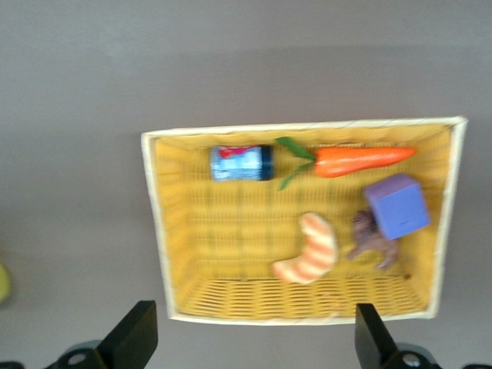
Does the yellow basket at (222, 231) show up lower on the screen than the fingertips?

no

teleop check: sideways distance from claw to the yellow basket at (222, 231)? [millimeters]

left by 76 mm

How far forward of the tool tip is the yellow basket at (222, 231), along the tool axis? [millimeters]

approx. 347 mm

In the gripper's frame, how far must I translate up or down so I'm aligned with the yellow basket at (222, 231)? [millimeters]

down by 48 mm

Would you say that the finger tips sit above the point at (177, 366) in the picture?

yes

